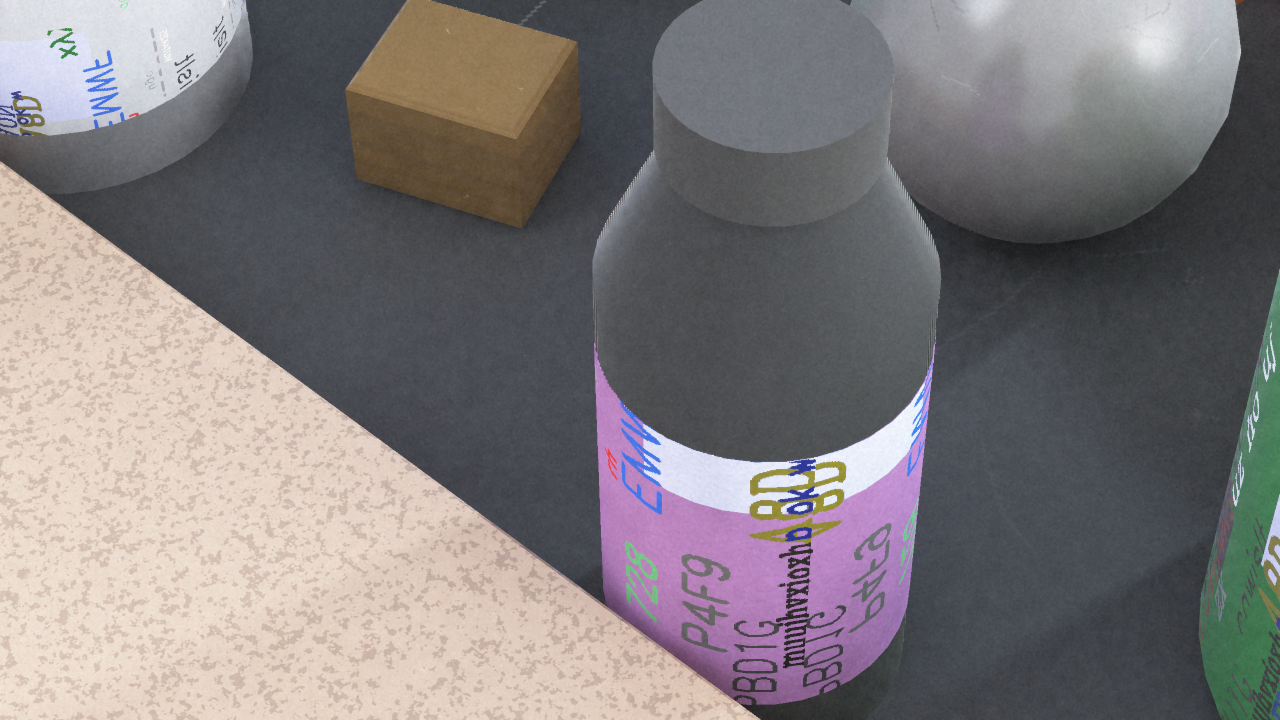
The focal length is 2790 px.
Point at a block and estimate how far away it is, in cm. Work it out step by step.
Pixel: (465, 110)
Edges: (435, 202), (490, 18)
Apparent span = √((490 − 435)² + (202 − 18)²) = 192 px
Physical span ≈ 3.4 cm
Distance from the camera = focal length × physical span / apparent span = 2790 × 3.4 / 192 = 49.4 cm
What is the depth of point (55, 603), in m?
0.41
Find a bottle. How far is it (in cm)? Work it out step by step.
Pixel: (766, 362)
Edges: (595, 360), (933, 360)
Apparent span = 933 − 595 = 338 px
Physical span ≈ 4.5 cm
Distance from the camera = focal length × physical span / apparent span = 2790 × 4.5 / 338 = 37.1 cm
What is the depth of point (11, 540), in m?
0.42
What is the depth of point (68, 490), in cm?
42.5
